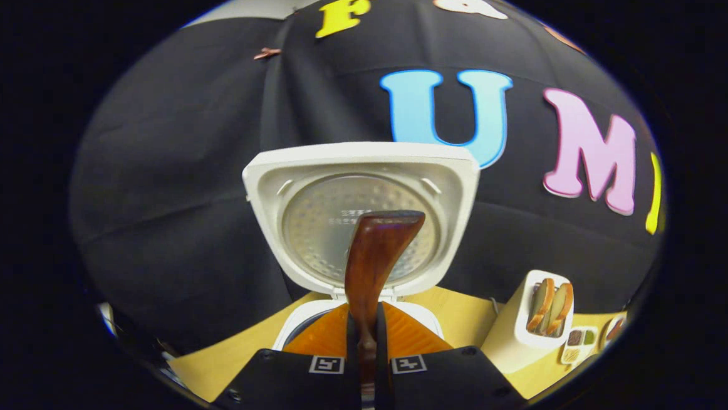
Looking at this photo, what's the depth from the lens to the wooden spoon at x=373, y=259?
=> It's roughly 3.5in from the lens.
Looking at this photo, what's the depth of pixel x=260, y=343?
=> It's roughly 11.8in from the lens.
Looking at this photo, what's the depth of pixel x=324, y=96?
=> It's roughly 17.7in from the lens.
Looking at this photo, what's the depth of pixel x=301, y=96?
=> It's roughly 17.4in from the lens.
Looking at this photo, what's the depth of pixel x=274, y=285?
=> It's roughly 30.8in from the lens.
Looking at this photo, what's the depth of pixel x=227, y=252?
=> It's roughly 29.8in from the lens.
